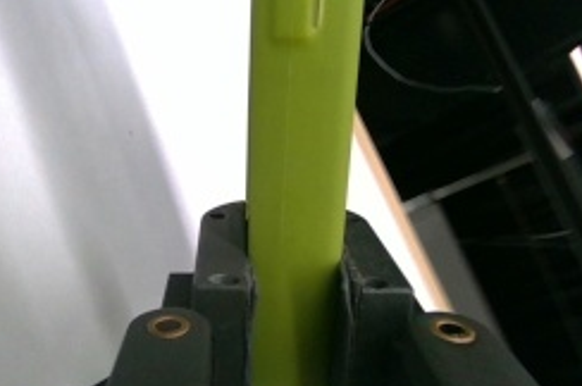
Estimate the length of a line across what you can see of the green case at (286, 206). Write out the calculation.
True size: about 1.5 cm
Edge pixels: (246, 205), (344, 208)
Size in the image = sqrt((344 - 246)^2 + (208 - 205)^2) = 98 px
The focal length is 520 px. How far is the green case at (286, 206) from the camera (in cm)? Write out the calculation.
Distance = focal length * true size / size in the image = 520 * 1.5 / 98 = 8.0 cm
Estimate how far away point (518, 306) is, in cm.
173.2
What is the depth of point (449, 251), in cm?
167.3
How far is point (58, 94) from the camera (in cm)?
18.4
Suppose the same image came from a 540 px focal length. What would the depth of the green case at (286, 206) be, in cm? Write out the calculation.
Distance = focal length * true size / size in the image = 540 * 1.5 / 98 = 8.3 cm
